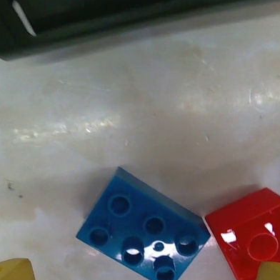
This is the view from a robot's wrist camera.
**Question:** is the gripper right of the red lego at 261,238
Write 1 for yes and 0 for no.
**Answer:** 0

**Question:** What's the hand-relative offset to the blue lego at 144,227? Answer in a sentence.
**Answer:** In the tool frame, the blue lego at 144,227 is offset from the fingertips by 0.0 cm left, 0.4 cm up and 2.1 cm forward.

